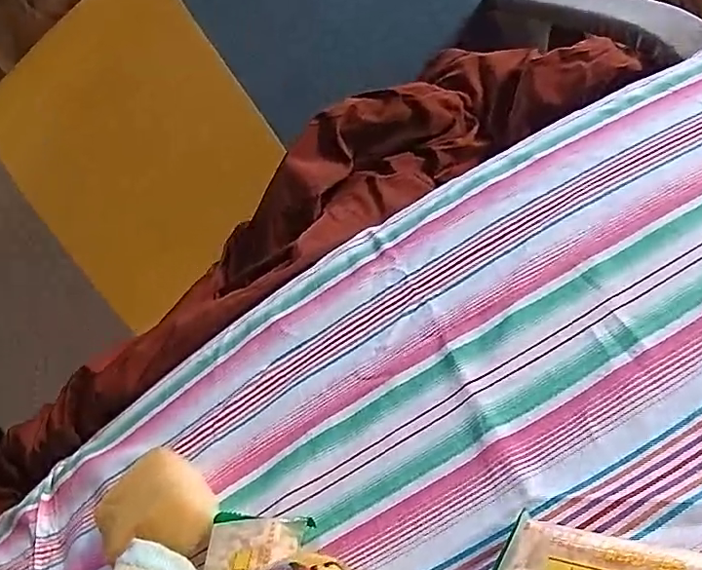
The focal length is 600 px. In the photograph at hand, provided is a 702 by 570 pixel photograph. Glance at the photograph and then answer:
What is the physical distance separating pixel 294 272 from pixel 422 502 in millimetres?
243

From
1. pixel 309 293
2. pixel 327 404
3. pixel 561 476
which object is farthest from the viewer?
pixel 309 293

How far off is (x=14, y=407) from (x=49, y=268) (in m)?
0.300

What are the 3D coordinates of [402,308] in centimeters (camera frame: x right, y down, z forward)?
(2.9, 1.3, 34.2)

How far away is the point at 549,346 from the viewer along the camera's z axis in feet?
0.858

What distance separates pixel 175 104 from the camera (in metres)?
0.856

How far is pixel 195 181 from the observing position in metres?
0.898

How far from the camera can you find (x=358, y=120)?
572mm

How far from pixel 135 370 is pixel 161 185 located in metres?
0.499

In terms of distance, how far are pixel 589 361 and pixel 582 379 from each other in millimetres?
11

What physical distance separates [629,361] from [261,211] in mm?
414

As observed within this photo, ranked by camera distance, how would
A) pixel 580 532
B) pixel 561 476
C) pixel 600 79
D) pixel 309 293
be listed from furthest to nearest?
pixel 600 79
pixel 309 293
pixel 561 476
pixel 580 532

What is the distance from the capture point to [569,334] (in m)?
0.260

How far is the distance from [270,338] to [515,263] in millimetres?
168

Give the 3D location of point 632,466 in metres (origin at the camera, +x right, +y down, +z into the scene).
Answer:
(0.103, 0.065, 0.196)

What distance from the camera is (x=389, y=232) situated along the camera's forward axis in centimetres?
40.9

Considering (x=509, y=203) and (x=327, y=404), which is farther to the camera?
(x=509, y=203)

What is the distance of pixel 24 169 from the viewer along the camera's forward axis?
87.1cm

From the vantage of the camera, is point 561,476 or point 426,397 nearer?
point 561,476

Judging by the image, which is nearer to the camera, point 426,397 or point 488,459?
point 488,459

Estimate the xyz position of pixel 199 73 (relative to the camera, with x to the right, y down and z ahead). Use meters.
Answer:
(-0.235, -0.321, 0.845)

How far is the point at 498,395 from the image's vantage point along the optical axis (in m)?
0.258

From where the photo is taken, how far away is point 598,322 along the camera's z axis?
0.257 meters
